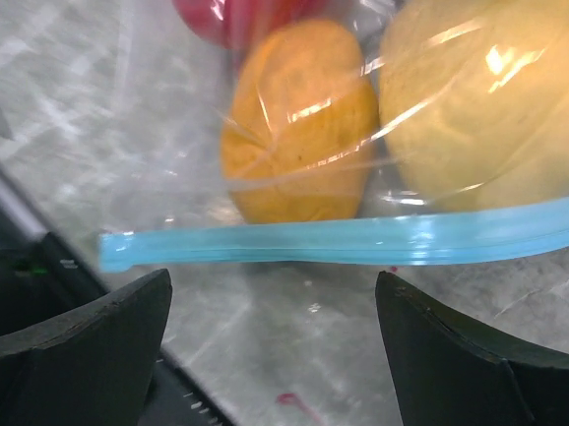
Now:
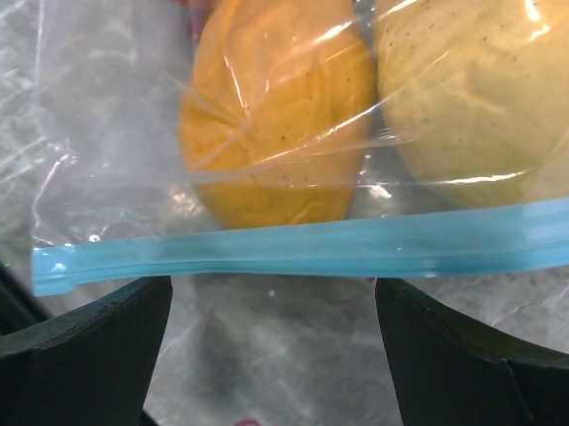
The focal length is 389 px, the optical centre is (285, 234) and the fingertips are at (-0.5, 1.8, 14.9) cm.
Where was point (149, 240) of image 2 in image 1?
[191, 232]
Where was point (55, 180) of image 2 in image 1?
[126, 186]
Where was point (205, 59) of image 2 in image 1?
[242, 96]
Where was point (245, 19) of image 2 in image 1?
[274, 65]
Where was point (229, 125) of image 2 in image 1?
[259, 147]
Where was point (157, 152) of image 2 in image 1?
[203, 167]
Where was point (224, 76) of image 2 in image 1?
[257, 109]
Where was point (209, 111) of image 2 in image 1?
[243, 136]
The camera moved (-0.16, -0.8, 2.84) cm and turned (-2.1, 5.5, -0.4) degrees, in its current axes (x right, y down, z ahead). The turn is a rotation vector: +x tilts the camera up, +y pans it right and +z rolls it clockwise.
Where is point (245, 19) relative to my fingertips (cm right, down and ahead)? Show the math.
Match in image 1: (274, 65)
Lens distortion: too large to triangulate
Depth by eye ~ 15.7 cm
Right of the camera = (x - centre x) * depth / focal length = (245 - 285) * 15.7 / 389 = -1.6 cm
Down from the camera = (y - centre y) * depth / focal length = (19 - 234) * 15.7 / 389 = -8.7 cm
Offset = (right, down, depth) - fingertips = (-1.6, -8.7, 15.7) - (-0.5, 1.8, 14.9) = (-1.1, -10.5, 0.8) cm
Would closing now pinch that exact spot? no
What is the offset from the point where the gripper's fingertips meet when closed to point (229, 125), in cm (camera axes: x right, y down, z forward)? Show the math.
Match in image 1: (259, 147)
Lens distortion: small
Corrected for the turn = (259, 147) rotated by (2.1, -5.5, 0.4) degrees = (221, 131)
Shift in x = 221 - 229 = -8 px, too small to triangulate
Depth by eye ~ 15.8 cm
Right of the camera = (x - centre x) * depth / focal length = (229 - 285) * 15.8 / 389 = -2.3 cm
Down from the camera = (y - centre y) * depth / focal length = (125 - 234) * 15.8 / 389 = -4.4 cm
Offset = (right, down, depth) - fingertips = (-2.3, -4.4, 15.8) - (-0.5, 1.8, 14.9) = (-1.8, -6.2, 0.9) cm
Would closing now pinch that exact spot? no
